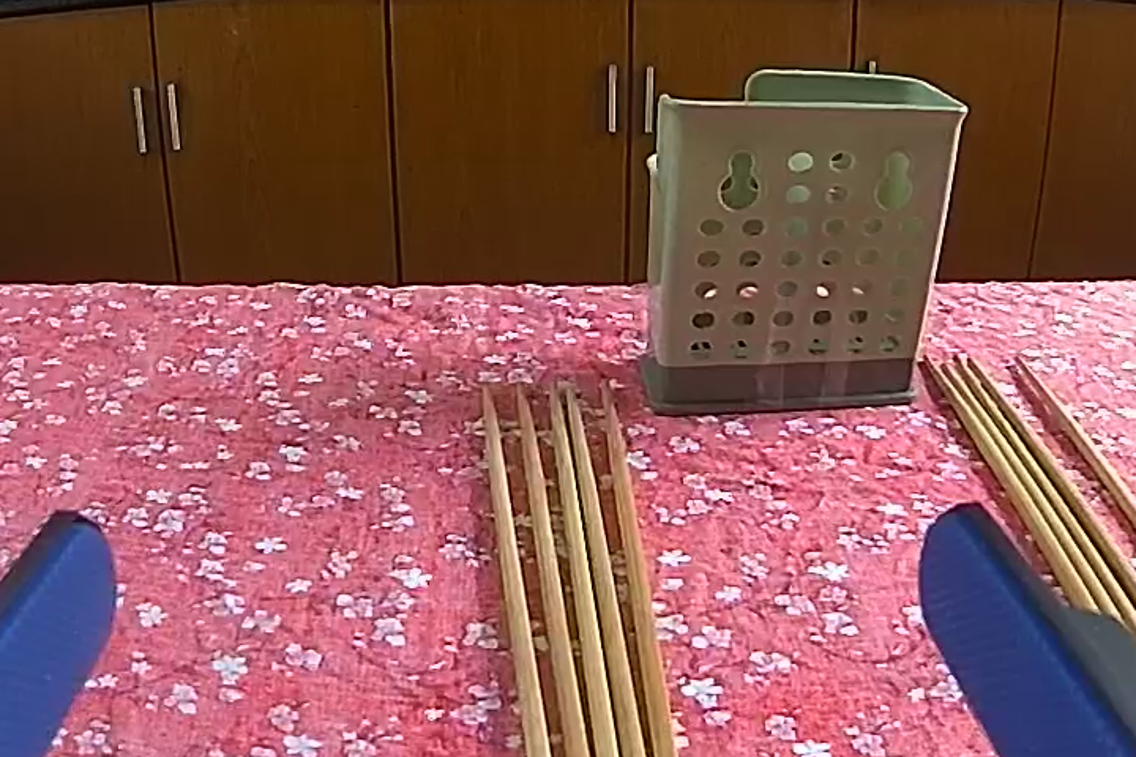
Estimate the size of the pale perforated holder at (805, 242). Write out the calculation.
True size ~ 15.5 cm
Opposite edges: (797, 409), (810, 72)
Apparent size = sqrt((810 - 797)**2 + (409 - 72)**2) = 337 px
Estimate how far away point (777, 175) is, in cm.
38.5
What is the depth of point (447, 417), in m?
0.426
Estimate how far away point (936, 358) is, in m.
0.471
